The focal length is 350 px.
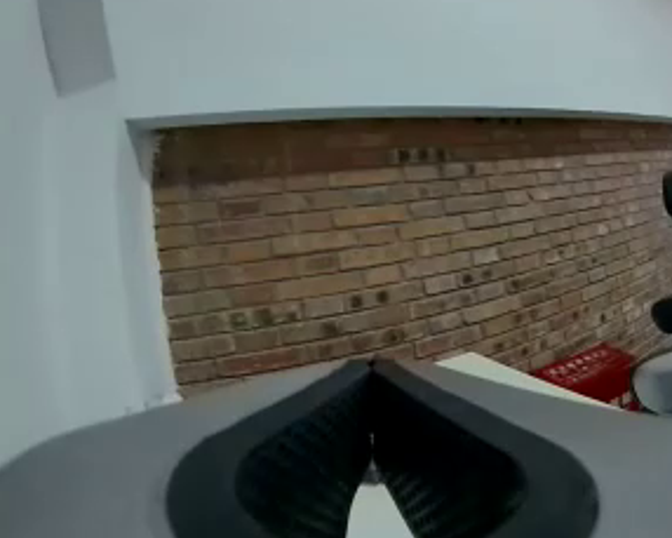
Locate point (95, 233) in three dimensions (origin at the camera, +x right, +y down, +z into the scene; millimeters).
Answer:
(-498, -52, 669)

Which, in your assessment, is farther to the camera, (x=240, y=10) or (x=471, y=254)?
(x=471, y=254)

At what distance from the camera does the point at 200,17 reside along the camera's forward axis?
72.8 centimetres

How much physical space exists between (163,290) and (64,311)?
10.39 inches

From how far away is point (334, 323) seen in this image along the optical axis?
0.99 meters

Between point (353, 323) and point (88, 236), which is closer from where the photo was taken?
point (88, 236)

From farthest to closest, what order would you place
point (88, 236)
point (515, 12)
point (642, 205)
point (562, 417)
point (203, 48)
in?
point (642, 205) → point (515, 12) → point (203, 48) → point (88, 236) → point (562, 417)

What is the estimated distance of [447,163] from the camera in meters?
1.07

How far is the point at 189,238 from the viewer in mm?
903

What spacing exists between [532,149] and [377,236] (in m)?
0.72

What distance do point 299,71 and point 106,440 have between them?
0.90 meters

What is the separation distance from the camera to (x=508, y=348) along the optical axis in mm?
1114

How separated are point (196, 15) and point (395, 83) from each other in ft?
1.86

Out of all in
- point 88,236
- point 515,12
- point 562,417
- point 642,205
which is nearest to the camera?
point 562,417

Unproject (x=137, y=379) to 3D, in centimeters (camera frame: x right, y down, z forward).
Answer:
(-40.4, 23.9, 70.0)

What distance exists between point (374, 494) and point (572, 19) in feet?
5.62

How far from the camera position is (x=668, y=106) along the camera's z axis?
122.4 cm

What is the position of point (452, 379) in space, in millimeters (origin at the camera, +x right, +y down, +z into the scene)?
(32, 32, 98)

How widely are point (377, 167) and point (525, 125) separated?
655 mm

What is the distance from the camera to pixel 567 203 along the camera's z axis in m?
1.19

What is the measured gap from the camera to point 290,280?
0.96 meters

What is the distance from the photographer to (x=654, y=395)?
12.1 cm
